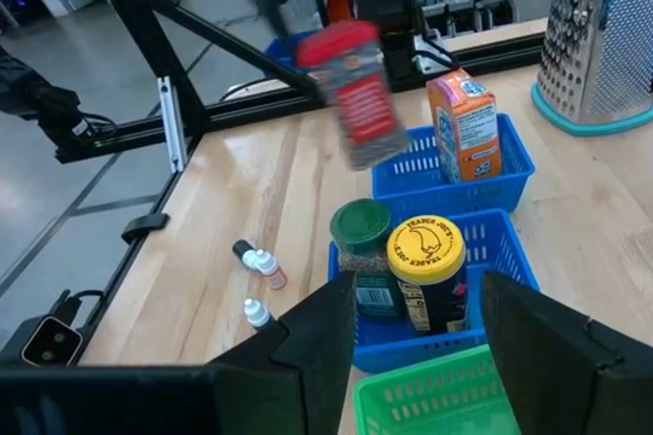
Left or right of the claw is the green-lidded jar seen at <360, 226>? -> left
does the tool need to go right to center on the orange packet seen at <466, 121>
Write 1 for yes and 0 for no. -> 1
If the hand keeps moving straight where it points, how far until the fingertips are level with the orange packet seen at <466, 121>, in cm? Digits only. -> 25.2
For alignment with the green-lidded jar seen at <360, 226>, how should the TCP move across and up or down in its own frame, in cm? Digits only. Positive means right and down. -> -2.4, 4.3
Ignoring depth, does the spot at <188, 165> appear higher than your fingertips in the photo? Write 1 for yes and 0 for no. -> 1
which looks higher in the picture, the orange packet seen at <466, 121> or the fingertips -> the orange packet seen at <466, 121>
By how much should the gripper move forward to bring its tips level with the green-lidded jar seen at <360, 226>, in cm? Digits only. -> 15.7
